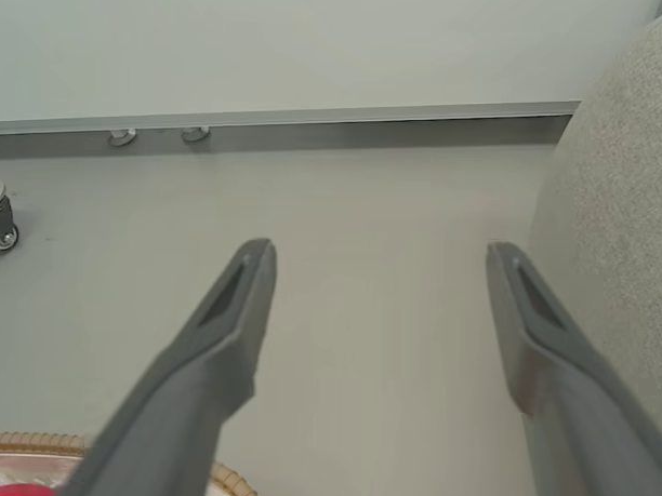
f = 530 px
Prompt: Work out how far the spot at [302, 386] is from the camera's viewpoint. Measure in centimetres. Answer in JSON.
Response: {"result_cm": 48.9}

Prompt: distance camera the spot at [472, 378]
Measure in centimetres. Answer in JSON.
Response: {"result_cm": 47.1}

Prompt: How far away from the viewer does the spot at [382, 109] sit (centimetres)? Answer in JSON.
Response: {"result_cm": 60.6}

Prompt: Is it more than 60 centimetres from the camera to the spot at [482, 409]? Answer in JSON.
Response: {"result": false}

